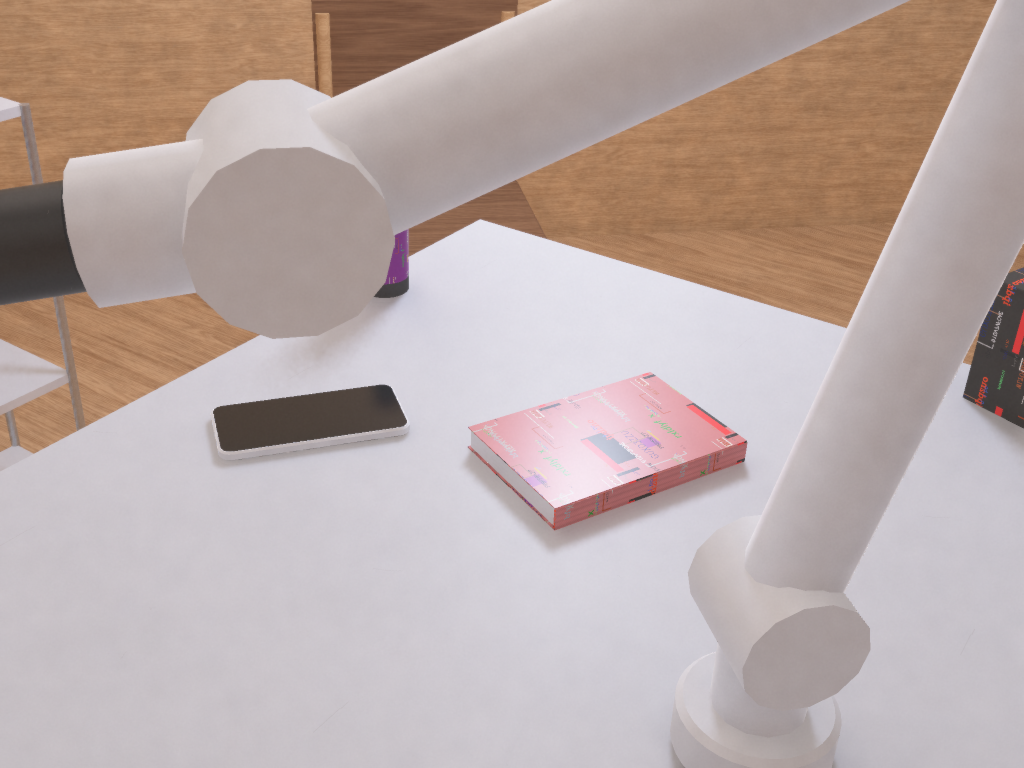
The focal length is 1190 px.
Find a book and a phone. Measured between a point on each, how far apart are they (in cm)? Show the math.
Book: pixel (604, 448), depth ~ 92.0 cm
Phone: pixel (307, 422), depth ~ 95.8 cm
Difference across the image ~ 23.6 cm
Depth difference = 95.8 - 92.0 = 3.8 cm
Straight-line distance = sqrt(difference across the image**2 + depth difference**2) = sqrt(23.6**2 + 3.8**2) = 23.9 cm
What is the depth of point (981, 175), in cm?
50.7
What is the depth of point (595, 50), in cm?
41.9
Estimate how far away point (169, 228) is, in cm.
40.8
